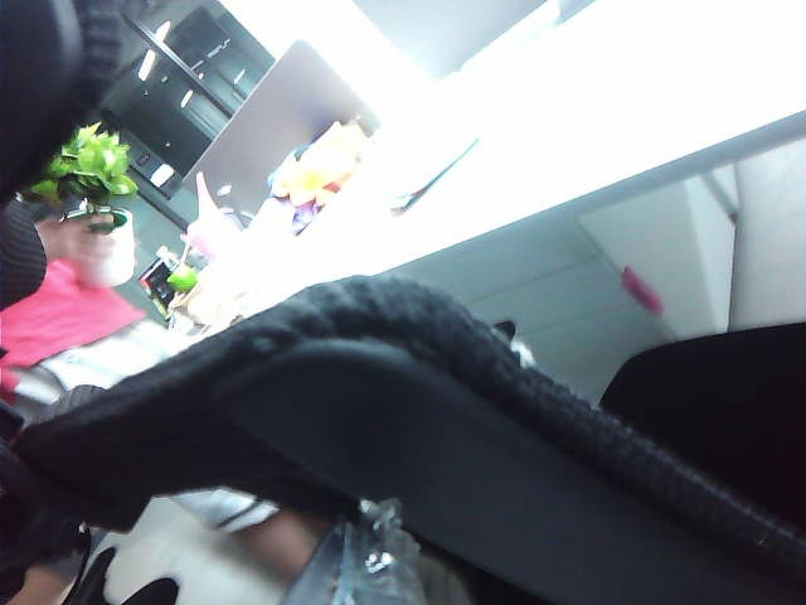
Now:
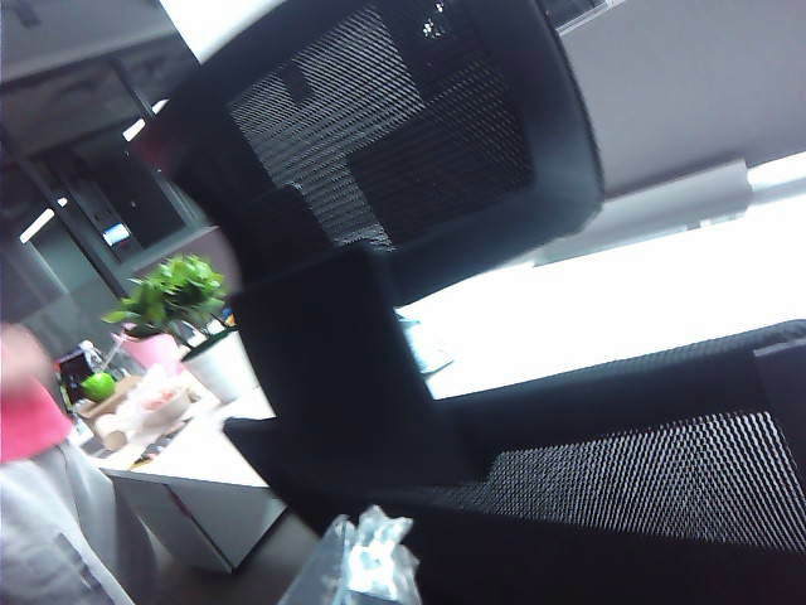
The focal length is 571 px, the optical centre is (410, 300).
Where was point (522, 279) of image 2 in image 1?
[539, 46]
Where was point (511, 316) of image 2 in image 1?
[532, 77]
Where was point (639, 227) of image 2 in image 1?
out of view
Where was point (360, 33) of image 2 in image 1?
out of view
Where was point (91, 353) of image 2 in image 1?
[168, 258]
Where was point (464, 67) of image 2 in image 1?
out of view
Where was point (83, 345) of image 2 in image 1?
[160, 253]
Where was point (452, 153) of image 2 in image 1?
out of view
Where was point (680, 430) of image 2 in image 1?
out of view
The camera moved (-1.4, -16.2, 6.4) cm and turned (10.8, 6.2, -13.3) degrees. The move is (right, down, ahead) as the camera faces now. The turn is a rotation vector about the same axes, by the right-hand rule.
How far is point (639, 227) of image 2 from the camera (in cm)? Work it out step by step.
Same point in image 1: out of view, so can't triangulate
Depth by eye ≈ 97.2 cm
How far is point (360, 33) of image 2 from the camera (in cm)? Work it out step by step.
Same point in image 1: out of view, so can't triangulate
Depth by eye ≈ 26.2 cm
